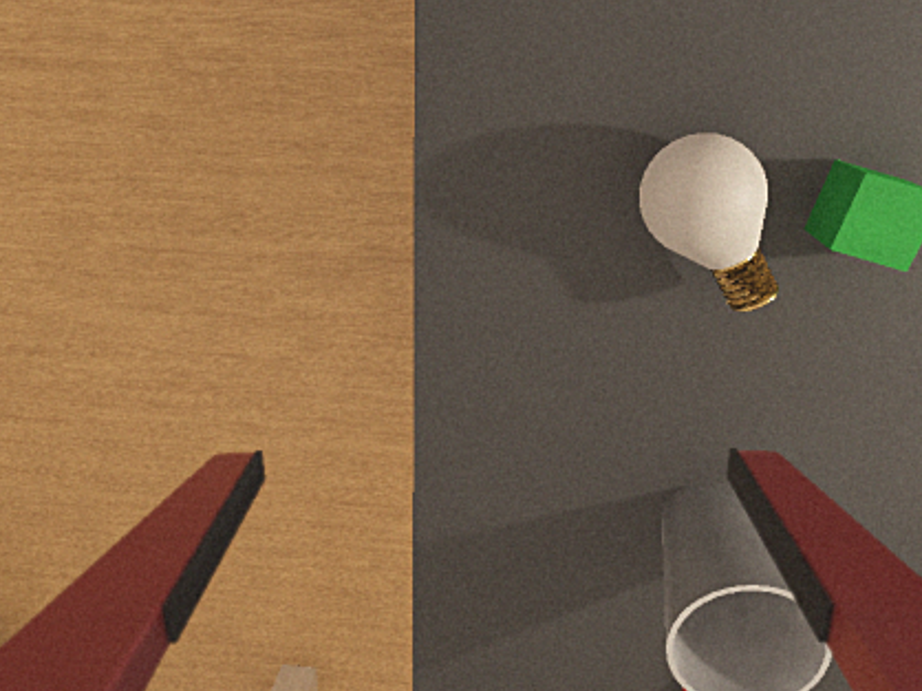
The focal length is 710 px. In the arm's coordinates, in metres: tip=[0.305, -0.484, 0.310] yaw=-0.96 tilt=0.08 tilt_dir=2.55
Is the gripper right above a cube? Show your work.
Cube: pixel (872, 215)
Spot straight below the gripper: (533, 166)
Gap right in the picture ≈ 0.157 m
Gap up in the picture ≈ -0.015 m
Picture right, in the arm's axes = (cos(yaw), sin(yaw)) = (cos(-0.96), sin(-0.96)) = (0.574, -0.819)
Picture up, in the arm's axes = (-sin(yaw), cos(yaw)) = (0.819, 0.574)
Move = gap right · picture right + gap up · picture up = 0.157 · (0.574, -0.819) + (-0.015) · (0.819, 0.574) = (0.078, -0.137) m
Goal = tip + move = (0.305, -0.484) + (0.078, -0.137) = (0.383, -0.621) m
Distance to move = √(0.078² + (-0.137)²) = 0.158 m
Lined up (within 0.02 m)? 0.158 ≥ 0.02, so no
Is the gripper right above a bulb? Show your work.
Bulb: pixel (711, 213)
Spot straight below the gripper: (533, 166)
Gap right in the picture ≈ 0.080 m
Gap up in the picture ≈ -0.010 m
Picture right, in the arm's axes = (cos(yaw), sin(yaw)) = (cos(-0.96), sin(-0.96)) = (0.574, -0.819)
Picture up, in the arm's axes = (-sin(yaw), cos(yaw)) = (0.819, 0.574)
Move = gap right · picture right + gap up · picture up = 0.080 · (0.574, -0.819) + (-0.010) · (0.819, 0.574) = (0.038, -0.071) m
Goal = tip + move = (0.305, -0.484) + (0.038, -0.071) = (0.343, -0.555) m
Distance to move = √(0.038² + (-0.071)²) = 0.081 m
Lined up (within 0.02 m)? 0.081 ≥ 0.02, so no
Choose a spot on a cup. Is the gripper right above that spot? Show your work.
Cup: pixel (735, 628)
Spot straight below the gripper: (533, 166)
Gap right in the picture ≈ 0.116 m
Gap up in the picture ≈ -0.245 m
Picture right, in the arm's axes = (cos(yaw), sin(yaw)) = (cos(-0.96), sin(-0.96)) = (0.574, -0.819)
Picture up, in the arm's axes = (-sin(yaw), cos(yaw)) = (0.819, 0.574)
Move = gap right · picture right + gap up · picture up = 0.116 · (0.574, -0.819) + (-0.245) · (0.819, 0.574) = (-0.134, -0.236) m
Goal = tip + move = (0.305, -0.484) + (-0.134, -0.236) = (0.171, -0.720) m
Distance to move = √((-0.134)² + (-0.236)²) = 0.271 m
Lined up (within 0.02 m)? 0.271 ≥ 0.02, so no
